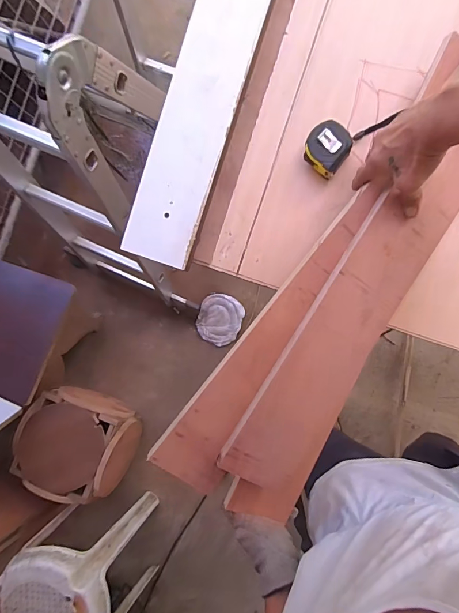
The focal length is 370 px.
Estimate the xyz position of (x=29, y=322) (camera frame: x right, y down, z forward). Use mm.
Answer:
(-651, 59, 1248)

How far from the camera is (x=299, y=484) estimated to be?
523mm

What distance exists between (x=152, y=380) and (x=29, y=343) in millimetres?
468

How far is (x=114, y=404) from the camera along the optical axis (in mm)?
1288

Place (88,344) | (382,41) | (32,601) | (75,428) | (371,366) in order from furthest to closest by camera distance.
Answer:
(88,344), (371,366), (75,428), (32,601), (382,41)

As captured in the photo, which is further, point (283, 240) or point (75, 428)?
point (75, 428)

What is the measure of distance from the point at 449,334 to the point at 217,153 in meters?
0.445

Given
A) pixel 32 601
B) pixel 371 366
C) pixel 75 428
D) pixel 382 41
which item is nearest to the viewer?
pixel 382 41

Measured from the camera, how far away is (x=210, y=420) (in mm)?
485

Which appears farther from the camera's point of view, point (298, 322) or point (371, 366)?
point (371, 366)

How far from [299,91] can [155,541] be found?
1.472 metres

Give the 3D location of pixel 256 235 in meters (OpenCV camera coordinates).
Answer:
(0.044, -0.111, 0.597)

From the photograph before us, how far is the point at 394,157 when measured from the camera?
1.369 ft

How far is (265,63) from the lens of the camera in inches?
23.37

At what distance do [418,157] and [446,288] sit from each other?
227mm

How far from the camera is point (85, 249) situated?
136.5 centimetres

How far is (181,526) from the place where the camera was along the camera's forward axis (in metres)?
1.354

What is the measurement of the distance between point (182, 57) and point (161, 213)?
0.229 metres

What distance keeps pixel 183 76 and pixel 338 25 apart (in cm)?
24.2

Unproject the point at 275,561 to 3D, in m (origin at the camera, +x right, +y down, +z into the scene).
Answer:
(0.062, 0.346, 0.468)

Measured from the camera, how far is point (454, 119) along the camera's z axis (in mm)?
344

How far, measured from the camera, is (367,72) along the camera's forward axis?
0.562 metres

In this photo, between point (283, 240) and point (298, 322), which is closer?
point (298, 322)
